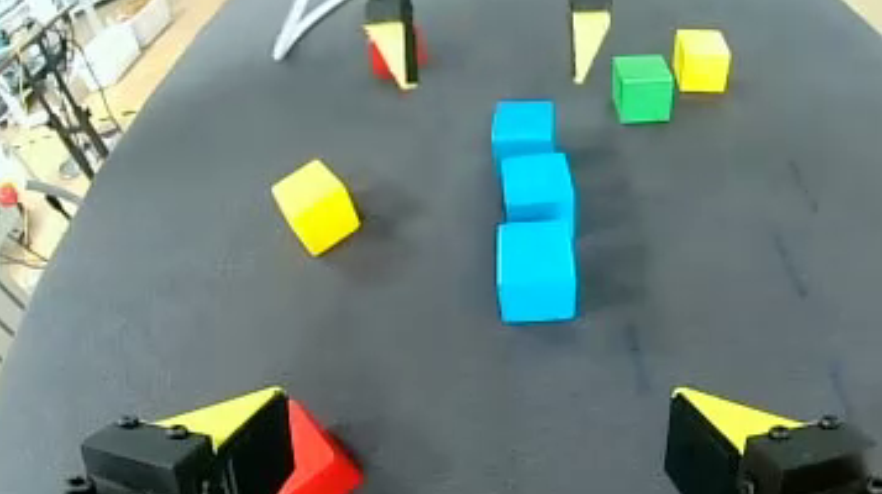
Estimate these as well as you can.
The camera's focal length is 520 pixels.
**Question:** The blue cube located at 534,250 stays where it is. Does the yellow cube located at 315,201 need to be moved left or right to reach it?
**Answer:** right

**Question:** To end up at the yellow cube located at 315,201, should the green cube located at 643,82 be nudged left or right?
**Answer:** left

**Question:** Is the blue cube located at 534,250 narrow enough to go between the gripper's fingers at their full opening of 4.5 cm?
**Answer:** yes

**Question:** Looking from the yellow cube located at 315,201 in the image, is the green cube located at 643,82 up or down?
**Answer:** up

**Question:** Which way in the image, up or down, should the robot move the blue cube located at 534,250 to put it at the green cube located at 643,82?
**Answer:** up

